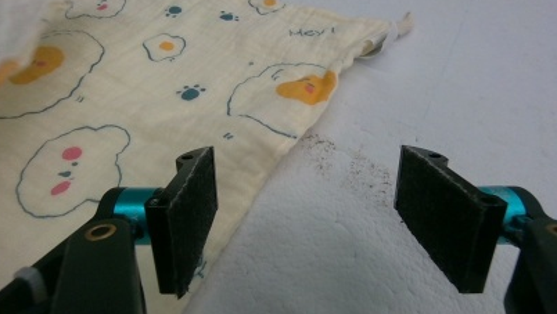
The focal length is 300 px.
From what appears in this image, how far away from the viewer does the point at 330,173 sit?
14.0cm

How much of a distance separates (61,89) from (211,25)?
10.7cm

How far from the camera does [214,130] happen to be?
15.6 centimetres

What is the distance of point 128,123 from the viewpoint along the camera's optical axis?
159 millimetres

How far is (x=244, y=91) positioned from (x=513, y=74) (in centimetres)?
16.6

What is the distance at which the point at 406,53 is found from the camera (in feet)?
0.652

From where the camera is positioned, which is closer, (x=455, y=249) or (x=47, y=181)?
(x=455, y=249)

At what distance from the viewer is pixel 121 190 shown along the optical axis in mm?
75

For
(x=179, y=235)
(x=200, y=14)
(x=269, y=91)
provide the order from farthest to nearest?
1. (x=200, y=14)
2. (x=269, y=91)
3. (x=179, y=235)

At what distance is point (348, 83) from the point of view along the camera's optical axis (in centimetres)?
18.0

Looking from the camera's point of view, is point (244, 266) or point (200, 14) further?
point (200, 14)

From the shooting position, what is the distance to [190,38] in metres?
0.210

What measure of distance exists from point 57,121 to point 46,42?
8.8 centimetres

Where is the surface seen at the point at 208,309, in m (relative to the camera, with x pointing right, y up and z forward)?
(-0.024, -0.053, 0.104)

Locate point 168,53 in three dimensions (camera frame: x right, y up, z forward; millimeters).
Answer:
(-73, 69, 199)

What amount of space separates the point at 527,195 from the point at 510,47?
0.182 metres

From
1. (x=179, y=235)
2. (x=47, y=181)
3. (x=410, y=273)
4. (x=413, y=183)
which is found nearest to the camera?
(x=179, y=235)

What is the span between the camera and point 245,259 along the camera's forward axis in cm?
11.5

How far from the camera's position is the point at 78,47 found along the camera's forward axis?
0.203 metres

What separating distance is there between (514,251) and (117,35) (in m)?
0.257

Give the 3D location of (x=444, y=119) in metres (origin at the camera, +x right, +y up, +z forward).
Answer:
(0.089, 0.020, 0.161)

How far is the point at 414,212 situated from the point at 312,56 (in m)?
0.136

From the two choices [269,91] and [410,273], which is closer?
[410,273]
